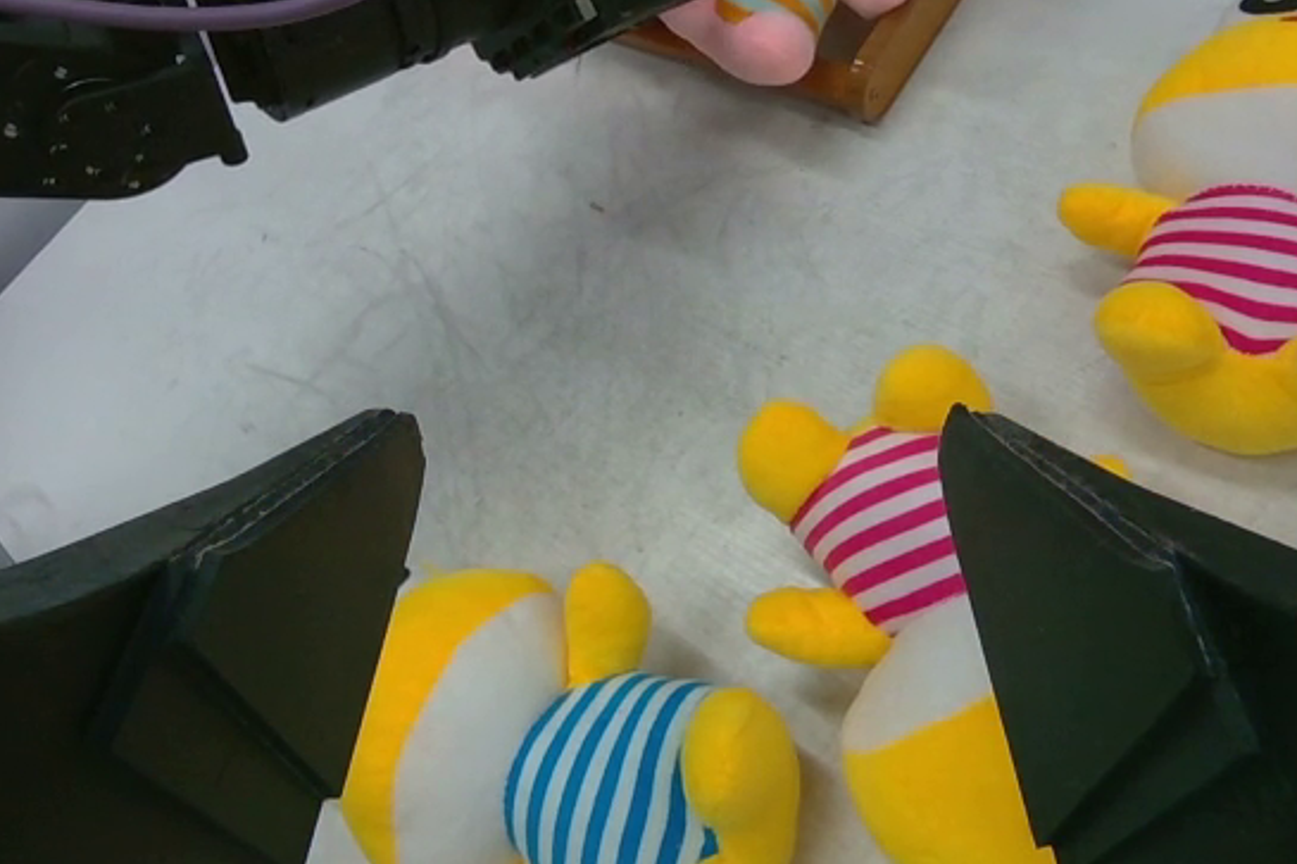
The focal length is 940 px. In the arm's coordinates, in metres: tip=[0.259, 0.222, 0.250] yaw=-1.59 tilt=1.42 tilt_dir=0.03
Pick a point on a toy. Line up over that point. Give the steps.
Toy: at (857, 491)
Going straight down, the gripper lands at: (871, 647)
Offset right in the picture ≈ 0.003 m
Offset up in the picture ≈ 0.049 m
Picture right, in the arm's axes = (cos(yaw), sin(yaw)) = (cos(-1.59), sin(-1.59)) = (-0.019, -1.000)
Picture up, in the arm's axes = (-sin(yaw), cos(yaw)) = (1.000, -0.019)
Move = offset right × picture right + offset up × picture up = 0.003 × (-0.019, -1.000) + 0.049 × (1.000, -0.019) = (0.049, -0.004) m
Goal = tip + move = (0.259, 0.222) + (0.049, -0.004) = (0.308, 0.218) m
Length of the move = √(0.049² + (-0.004)²) = 0.049 m
Already lined up (within 0.02 m)? 0.049 ≥ 0.02, so no
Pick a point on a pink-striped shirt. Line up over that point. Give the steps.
Pink-striped shirt: at (1281, 267)
Going straight down, the gripper lands at: (871, 647)
Offset right in the picture ≈ 0.153 m
Offset up in the picture ≈ 0.110 m
Picture right, in the arm's axes = (cos(yaw), sin(yaw)) = (cos(-1.59), sin(-1.59)) = (-0.019, -1.000)
Picture up, in the arm's axes = (-sin(yaw), cos(yaw)) = (1.000, -0.019)
Move = offset right × picture right + offset up × picture up = 0.153 × (-0.019, -1.000) + 0.110 × (1.000, -0.019) = (0.107, -0.155) m
Goal = tip + move = (0.259, 0.222) + (0.107, -0.155) = (0.366, 0.067) m
Length of the move = √(0.107² + (-0.155)²) = 0.188 m
Already lined up (within 0.02 m)? 0.188 ≥ 0.02, so no
